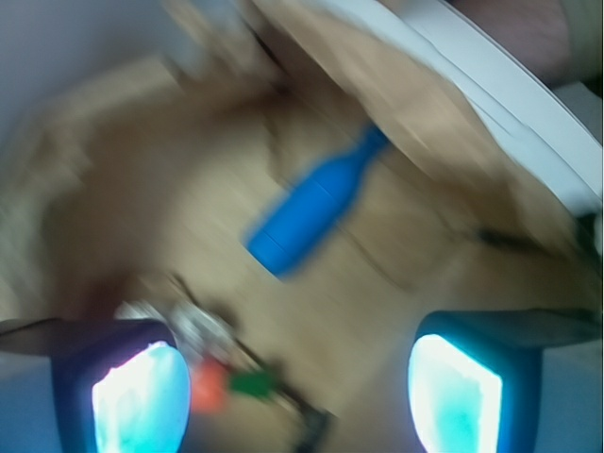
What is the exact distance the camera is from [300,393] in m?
0.206

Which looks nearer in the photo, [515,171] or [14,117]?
[515,171]

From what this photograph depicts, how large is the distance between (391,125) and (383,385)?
0.171 metres

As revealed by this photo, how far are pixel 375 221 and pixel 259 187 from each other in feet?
0.261

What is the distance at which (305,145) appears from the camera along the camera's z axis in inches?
7.99

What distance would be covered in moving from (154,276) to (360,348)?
146 mm

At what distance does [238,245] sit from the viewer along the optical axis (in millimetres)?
208

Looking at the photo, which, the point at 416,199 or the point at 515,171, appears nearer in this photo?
the point at 515,171

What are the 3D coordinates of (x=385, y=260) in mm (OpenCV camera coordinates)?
(64, 19, 203)

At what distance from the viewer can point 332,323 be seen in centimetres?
20.6

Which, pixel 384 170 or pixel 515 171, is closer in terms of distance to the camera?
pixel 515 171

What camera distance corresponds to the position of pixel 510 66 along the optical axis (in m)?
0.198

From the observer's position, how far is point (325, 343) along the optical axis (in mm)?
206

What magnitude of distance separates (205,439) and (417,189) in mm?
220

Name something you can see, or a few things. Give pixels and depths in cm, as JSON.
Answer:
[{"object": "blue bottle", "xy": [315, 202], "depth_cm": 17.6}]

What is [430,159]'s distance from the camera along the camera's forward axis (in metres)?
0.111

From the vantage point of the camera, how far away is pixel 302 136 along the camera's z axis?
203 millimetres

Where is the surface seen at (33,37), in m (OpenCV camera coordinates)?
(-0.193, -0.148, 0.210)
